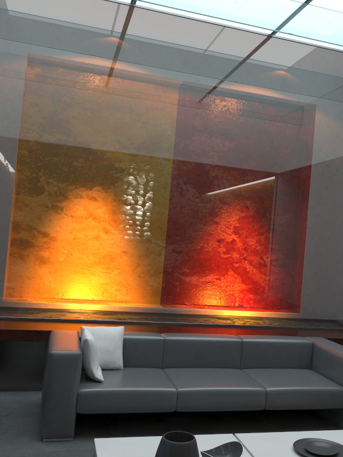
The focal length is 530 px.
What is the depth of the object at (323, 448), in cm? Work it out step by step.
Opposite edges: (304, 447), (338, 450)
Physical size ≈ 24.1 cm
Size in the image = √((338 - 304)² + (450 - 447)²) = 34 px
Depth = focal length × physical size / size in the image = 530 × 24.1 / 34 = 375.7 cm
